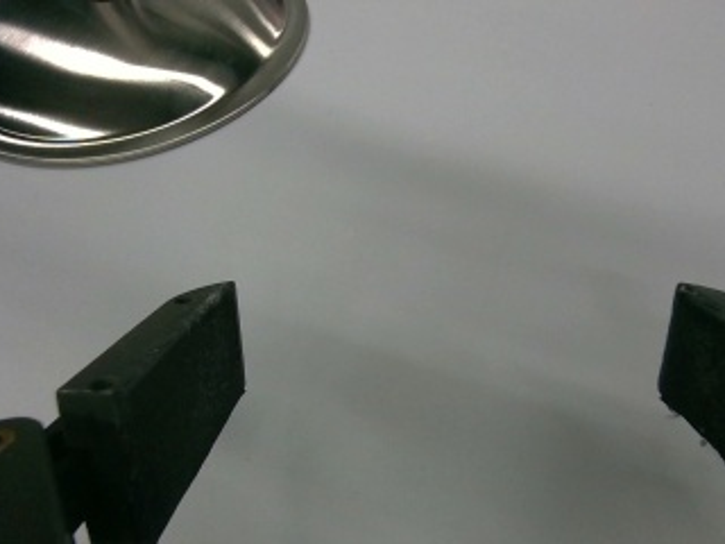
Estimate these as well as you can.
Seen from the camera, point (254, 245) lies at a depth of 15 centimetres.
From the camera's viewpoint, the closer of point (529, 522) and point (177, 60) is point (529, 522).
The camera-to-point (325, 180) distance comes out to 16 centimetres.
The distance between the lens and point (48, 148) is 17 centimetres.
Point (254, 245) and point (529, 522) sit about 10 centimetres from each other.
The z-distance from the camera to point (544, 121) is 16 centimetres.
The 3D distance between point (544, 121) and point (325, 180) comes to 8 centimetres.
